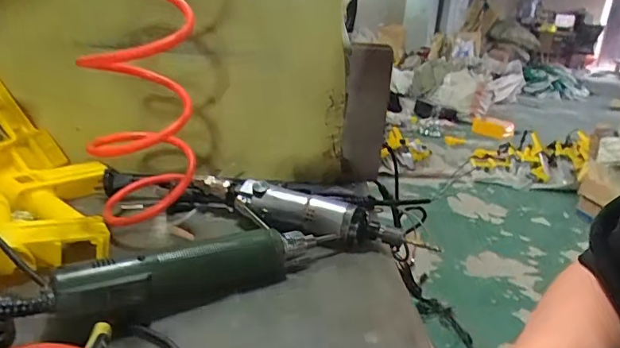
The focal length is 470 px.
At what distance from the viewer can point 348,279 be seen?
0.429 m

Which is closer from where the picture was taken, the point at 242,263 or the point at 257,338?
the point at 257,338

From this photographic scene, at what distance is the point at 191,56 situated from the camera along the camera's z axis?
56.8 cm

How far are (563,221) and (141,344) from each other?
8.845 feet

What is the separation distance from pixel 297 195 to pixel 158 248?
0.151m

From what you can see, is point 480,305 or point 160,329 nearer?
point 160,329

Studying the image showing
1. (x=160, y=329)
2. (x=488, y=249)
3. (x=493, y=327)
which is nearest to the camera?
(x=160, y=329)

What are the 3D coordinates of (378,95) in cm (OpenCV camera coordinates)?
(9.4, -10.7, 64.0)

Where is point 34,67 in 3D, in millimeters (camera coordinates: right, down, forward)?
(-328, -127, 561)

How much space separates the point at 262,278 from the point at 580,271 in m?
0.248

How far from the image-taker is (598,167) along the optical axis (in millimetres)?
2454

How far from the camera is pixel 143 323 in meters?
0.347

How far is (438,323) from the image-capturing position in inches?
61.80

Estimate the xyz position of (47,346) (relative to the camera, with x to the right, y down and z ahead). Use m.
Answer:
(-0.174, 0.114, 0.312)

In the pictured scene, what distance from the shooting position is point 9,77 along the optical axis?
1.903 feet

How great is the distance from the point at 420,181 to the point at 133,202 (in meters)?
2.508

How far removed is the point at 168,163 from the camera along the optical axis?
2.082ft

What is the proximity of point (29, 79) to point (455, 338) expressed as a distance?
55.34 inches

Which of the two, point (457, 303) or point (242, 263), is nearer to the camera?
point (242, 263)

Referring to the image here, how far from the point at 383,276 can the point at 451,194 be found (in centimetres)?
246.5

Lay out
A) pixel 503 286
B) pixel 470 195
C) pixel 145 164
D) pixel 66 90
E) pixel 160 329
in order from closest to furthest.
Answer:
pixel 160 329
pixel 66 90
pixel 145 164
pixel 503 286
pixel 470 195

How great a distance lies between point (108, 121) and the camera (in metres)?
0.611

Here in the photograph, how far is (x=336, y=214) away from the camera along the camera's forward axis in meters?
0.482
